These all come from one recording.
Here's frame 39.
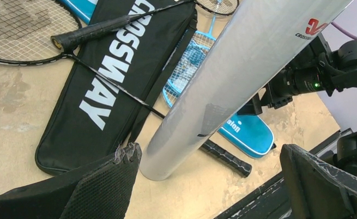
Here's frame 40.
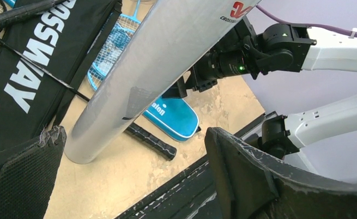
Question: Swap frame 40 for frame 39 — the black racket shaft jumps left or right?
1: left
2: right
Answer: 2: right

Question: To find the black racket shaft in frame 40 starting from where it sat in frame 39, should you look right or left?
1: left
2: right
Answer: 1: left

